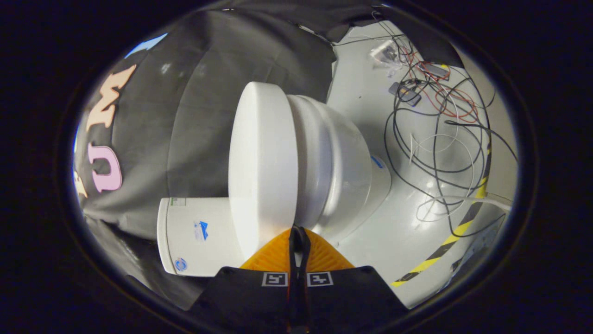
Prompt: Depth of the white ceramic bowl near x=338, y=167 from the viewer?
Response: 0.147m

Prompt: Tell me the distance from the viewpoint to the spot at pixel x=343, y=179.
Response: 0.148m

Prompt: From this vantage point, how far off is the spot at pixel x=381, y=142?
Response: 0.442m

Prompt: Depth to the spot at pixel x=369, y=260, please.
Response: 0.416m

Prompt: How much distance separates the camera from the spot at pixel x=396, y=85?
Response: 0.359m

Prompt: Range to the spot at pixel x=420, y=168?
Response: 0.333m

